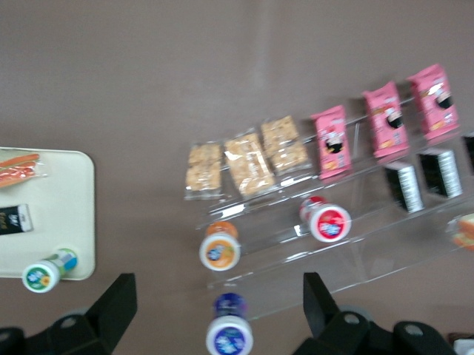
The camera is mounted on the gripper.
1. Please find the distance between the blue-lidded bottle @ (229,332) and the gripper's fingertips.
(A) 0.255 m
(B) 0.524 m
A
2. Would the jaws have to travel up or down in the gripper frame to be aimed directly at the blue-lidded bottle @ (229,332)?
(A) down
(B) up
A
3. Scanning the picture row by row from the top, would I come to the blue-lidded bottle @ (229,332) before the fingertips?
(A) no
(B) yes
A
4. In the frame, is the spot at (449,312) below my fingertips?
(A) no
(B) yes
B
